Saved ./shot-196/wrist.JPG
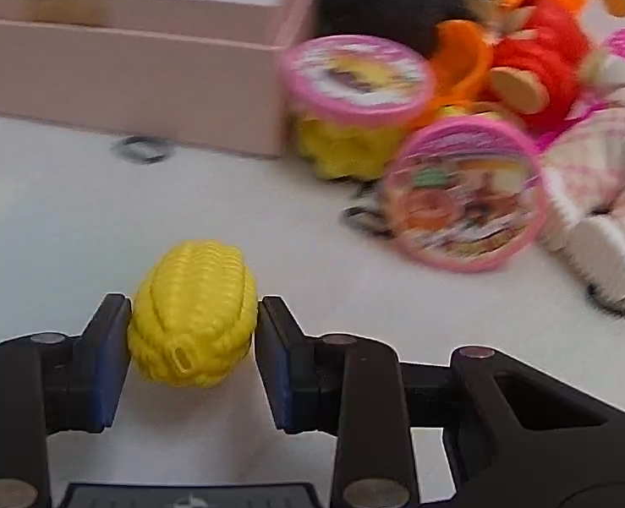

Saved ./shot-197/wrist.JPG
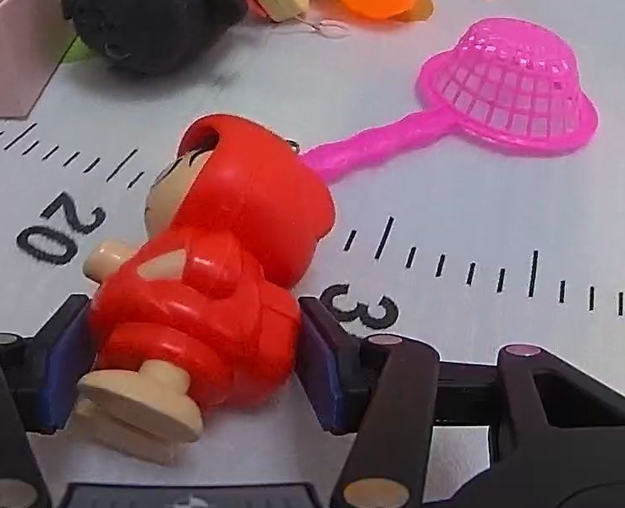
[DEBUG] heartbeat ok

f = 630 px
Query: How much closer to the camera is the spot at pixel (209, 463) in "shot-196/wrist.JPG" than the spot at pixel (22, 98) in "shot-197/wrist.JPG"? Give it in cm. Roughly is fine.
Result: 6 cm
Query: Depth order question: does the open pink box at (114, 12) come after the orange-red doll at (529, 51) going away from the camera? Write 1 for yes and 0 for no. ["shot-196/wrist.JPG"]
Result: 0
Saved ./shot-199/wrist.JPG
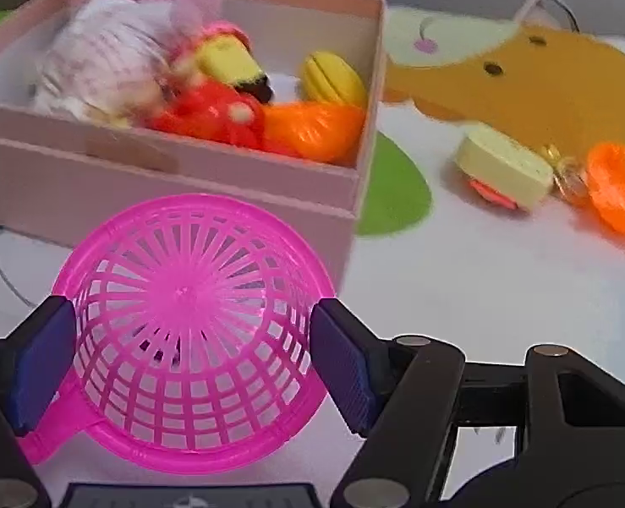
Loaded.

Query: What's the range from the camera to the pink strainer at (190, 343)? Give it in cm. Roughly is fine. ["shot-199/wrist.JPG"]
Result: 14 cm
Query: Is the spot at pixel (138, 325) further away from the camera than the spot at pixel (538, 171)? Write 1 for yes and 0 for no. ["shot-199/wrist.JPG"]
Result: 0
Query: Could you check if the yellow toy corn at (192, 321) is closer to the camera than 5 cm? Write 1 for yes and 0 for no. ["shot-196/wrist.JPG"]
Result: 0
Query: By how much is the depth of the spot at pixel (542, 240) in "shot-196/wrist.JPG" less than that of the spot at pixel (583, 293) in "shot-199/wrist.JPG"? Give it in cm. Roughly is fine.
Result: 6 cm
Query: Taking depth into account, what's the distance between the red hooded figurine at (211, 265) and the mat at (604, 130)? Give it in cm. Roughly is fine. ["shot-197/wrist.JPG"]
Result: 20 cm
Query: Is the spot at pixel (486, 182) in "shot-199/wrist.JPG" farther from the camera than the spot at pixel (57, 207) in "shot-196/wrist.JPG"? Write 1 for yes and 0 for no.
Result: 1
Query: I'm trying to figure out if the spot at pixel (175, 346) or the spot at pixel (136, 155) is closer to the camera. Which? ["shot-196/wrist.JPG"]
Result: the spot at pixel (175, 346)
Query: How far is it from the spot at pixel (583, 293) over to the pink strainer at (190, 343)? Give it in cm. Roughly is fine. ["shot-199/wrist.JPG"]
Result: 23 cm
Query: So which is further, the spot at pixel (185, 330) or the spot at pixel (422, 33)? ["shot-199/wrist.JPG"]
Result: the spot at pixel (422, 33)
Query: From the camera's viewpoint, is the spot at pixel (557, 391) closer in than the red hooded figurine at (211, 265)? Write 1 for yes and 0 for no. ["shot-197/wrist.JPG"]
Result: 1
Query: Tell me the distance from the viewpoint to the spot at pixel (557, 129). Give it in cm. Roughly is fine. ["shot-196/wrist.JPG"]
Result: 26 cm
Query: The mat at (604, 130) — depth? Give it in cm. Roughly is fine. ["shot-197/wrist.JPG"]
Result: 24 cm
